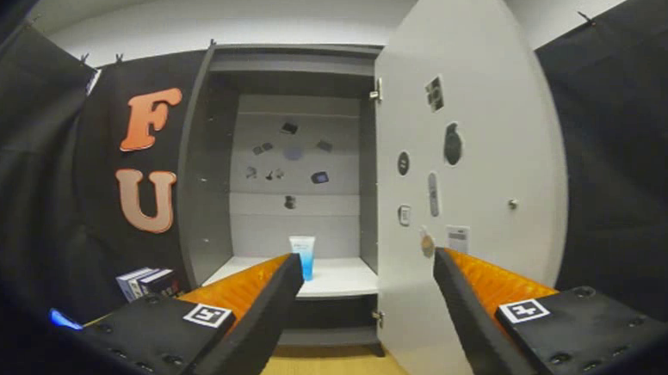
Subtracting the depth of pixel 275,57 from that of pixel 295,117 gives 26.9 centimeters.
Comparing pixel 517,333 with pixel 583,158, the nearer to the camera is pixel 517,333.
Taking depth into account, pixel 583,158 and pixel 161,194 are 161.9 centimeters apart.
